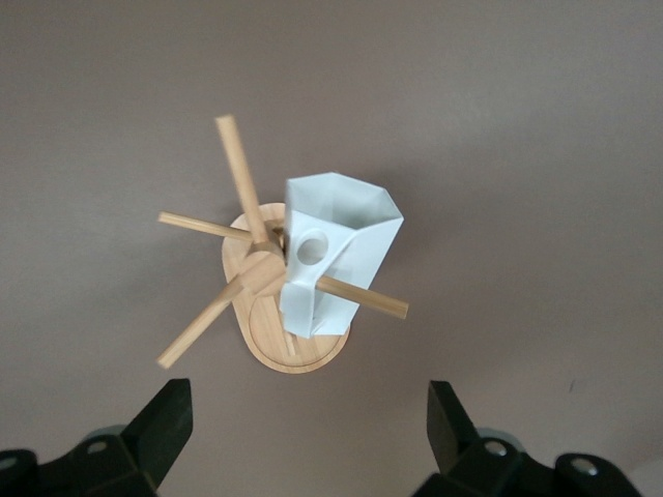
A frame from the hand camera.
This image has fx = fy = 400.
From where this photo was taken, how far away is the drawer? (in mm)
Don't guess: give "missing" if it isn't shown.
missing
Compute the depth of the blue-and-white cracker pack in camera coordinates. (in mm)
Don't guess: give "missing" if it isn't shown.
missing
